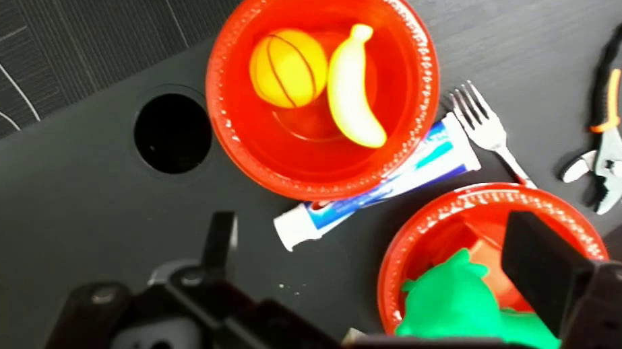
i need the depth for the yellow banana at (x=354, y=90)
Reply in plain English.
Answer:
The camera's distance to the yellow banana at (x=354, y=90) comes out to 14.8 inches.
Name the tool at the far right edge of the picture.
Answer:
A pair of pliers or cutters
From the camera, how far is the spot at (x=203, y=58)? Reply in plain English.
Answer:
The range from the camera to the spot at (x=203, y=58) is 16.5 inches.
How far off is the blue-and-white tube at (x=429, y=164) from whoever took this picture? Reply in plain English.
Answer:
The distance between the lens and the blue-and-white tube at (x=429, y=164) is 16.2 inches.
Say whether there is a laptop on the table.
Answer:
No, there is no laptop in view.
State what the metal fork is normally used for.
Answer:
It is used for picking up and eating food.
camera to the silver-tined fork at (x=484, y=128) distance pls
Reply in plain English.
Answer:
As far as I can tell, the silver-tined fork at (x=484, y=128) is 16.5 inches from the camera.
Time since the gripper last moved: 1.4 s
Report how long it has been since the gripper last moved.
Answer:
1.4 s
